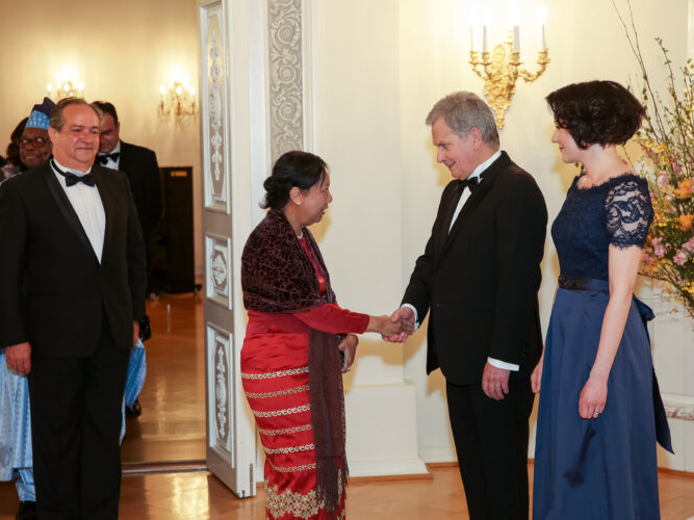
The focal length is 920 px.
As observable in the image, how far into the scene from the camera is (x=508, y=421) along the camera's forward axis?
128 inches

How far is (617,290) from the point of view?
2.81 meters

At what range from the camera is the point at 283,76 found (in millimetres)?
4809

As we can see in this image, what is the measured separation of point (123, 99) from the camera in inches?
527

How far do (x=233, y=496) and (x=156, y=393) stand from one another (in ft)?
8.56

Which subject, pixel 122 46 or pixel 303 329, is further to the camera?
pixel 122 46

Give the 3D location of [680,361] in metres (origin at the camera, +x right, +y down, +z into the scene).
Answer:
(1.87, 0.57, 5.11)

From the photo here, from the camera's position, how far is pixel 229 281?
4769mm

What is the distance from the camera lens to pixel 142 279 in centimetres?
422

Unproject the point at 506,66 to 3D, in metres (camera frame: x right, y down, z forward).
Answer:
(0.91, -1.11, 5.23)

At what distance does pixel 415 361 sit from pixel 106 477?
6.73ft

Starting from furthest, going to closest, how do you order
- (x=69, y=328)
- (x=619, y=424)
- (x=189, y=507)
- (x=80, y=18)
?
1. (x=80, y=18)
2. (x=189, y=507)
3. (x=69, y=328)
4. (x=619, y=424)

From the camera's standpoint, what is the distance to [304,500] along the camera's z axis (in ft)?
10.9

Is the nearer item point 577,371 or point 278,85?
point 577,371

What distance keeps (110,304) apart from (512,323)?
1738 mm

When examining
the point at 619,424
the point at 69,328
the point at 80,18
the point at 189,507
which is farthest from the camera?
the point at 80,18

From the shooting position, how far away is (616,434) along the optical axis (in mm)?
2908

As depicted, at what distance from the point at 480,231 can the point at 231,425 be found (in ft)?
6.90

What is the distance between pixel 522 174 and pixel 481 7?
233cm

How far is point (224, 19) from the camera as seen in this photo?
4633 mm

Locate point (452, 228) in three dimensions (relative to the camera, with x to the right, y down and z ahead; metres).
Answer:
(0.38, -0.12, 3.36)

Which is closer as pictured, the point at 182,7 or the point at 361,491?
the point at 361,491

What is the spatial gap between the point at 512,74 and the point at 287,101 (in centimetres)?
133
